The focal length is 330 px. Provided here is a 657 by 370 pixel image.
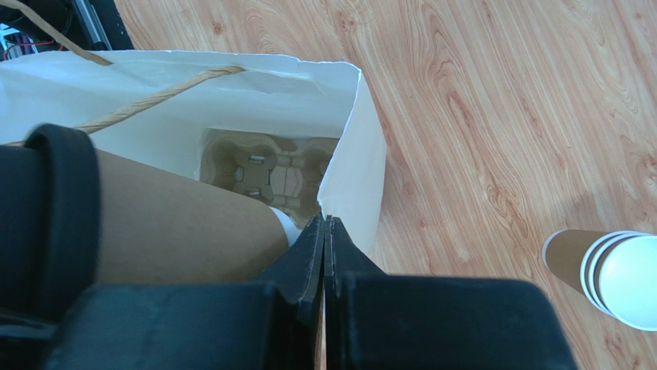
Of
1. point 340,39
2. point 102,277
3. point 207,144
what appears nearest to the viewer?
point 102,277

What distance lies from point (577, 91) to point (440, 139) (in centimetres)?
18.1

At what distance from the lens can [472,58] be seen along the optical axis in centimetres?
42.3

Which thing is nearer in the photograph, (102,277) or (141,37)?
(102,277)

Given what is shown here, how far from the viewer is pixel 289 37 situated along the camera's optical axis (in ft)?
1.426

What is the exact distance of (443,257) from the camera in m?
0.434

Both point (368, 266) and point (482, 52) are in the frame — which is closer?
point (368, 266)

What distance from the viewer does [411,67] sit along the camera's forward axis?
16.84 inches

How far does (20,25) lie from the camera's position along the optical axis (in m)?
0.400

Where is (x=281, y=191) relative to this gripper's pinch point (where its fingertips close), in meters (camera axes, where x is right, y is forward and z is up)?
(-0.052, 0.253, 0.007)

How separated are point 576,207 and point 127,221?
503 mm

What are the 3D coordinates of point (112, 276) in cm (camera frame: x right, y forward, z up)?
(-5.0, 7.8, -2.2)

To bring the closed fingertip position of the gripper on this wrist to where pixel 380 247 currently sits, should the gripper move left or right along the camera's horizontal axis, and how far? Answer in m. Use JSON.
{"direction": "right", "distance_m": 0.074}

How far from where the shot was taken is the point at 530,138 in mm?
423

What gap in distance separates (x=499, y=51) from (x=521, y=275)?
29.1cm

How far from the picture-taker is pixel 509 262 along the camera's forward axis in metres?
0.429

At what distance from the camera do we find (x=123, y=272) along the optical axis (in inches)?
3.24

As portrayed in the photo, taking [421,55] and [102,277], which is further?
[421,55]

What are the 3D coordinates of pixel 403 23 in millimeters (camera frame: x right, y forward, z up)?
(102, 426, 205)

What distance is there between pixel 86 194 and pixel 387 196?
38.1cm

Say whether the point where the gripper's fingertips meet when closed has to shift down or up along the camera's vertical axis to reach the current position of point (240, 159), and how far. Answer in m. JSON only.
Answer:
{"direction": "up", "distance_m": 0.047}

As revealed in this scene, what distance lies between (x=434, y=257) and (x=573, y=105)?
261mm

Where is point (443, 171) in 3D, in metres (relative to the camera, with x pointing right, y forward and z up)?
(0.153, 0.430, 0.014)

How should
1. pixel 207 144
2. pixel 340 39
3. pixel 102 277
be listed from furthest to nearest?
1. pixel 340 39
2. pixel 207 144
3. pixel 102 277

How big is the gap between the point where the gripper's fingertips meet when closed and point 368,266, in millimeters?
63

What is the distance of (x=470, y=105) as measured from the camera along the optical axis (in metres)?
0.425

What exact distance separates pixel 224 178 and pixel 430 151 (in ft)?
0.866
